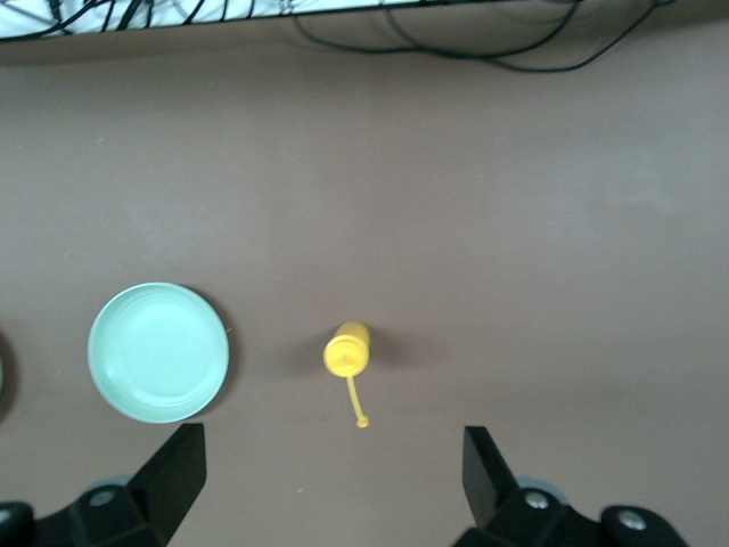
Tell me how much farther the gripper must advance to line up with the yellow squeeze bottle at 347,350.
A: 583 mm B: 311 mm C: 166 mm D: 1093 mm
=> B
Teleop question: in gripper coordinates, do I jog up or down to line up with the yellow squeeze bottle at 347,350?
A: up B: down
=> B
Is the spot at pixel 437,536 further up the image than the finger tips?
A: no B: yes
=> A
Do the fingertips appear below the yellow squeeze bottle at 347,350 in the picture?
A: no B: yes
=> B
